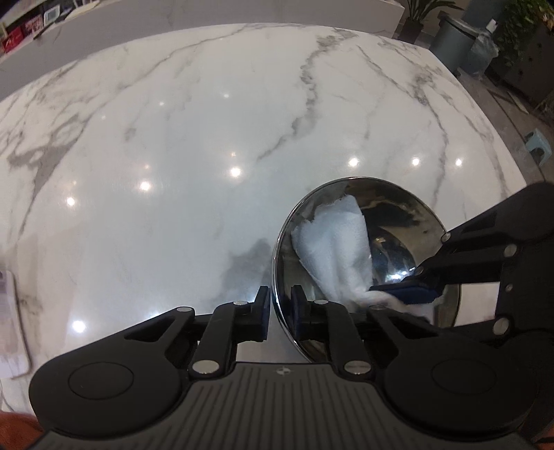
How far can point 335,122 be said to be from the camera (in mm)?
276

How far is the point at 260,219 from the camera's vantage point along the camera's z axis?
0.22 meters

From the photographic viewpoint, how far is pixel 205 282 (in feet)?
0.63

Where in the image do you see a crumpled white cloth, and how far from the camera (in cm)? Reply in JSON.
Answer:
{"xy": [332, 249], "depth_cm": 16.5}

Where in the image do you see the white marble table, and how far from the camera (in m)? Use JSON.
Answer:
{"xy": [208, 156], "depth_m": 0.235}

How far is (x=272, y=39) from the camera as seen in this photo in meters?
0.34

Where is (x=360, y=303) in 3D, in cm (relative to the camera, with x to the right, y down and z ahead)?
(5.1, 4.7, 15.8)

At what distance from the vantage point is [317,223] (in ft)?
0.55

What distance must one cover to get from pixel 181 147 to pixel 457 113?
444 mm

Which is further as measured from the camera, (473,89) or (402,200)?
(473,89)

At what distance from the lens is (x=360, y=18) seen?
40.64 inches

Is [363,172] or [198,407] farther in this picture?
[363,172]

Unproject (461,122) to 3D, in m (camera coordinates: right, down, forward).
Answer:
(0.307, -0.185, 0.337)

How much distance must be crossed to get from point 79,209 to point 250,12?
4.282 feet

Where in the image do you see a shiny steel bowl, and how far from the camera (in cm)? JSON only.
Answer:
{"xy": [398, 215], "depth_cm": 18.1}

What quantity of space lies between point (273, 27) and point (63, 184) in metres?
0.42

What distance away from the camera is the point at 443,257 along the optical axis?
0.12 m

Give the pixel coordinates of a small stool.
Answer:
[535,145]

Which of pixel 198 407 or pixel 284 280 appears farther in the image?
pixel 284 280

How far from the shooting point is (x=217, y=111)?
0.852 feet

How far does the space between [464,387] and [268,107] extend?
29.6 centimetres
